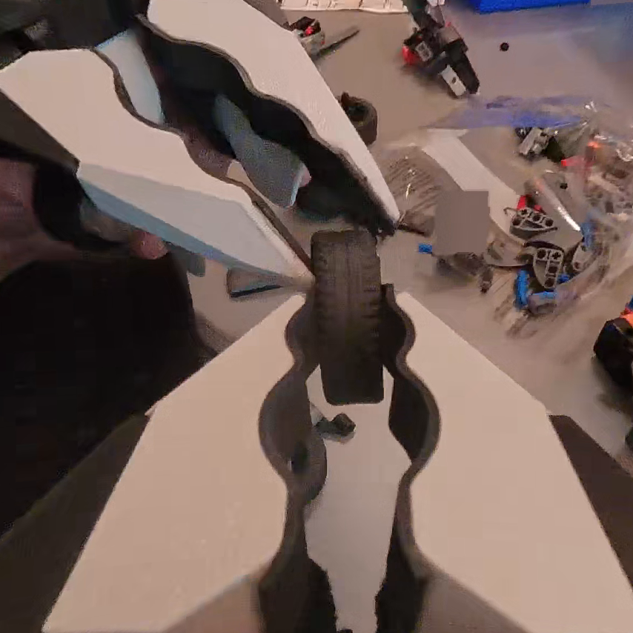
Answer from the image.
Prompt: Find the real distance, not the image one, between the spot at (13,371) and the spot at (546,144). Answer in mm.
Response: I'd say 350 millimeters.

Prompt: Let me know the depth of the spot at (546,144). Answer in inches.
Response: The camera is 16.0 inches from the spot at (546,144).

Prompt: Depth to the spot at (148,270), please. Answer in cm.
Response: About 31.9 centimeters.

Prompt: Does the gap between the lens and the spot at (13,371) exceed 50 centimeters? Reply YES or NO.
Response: NO.

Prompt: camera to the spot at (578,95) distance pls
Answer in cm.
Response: Looks like 46.1 centimeters.

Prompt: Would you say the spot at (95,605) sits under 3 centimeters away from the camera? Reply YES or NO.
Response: NO.

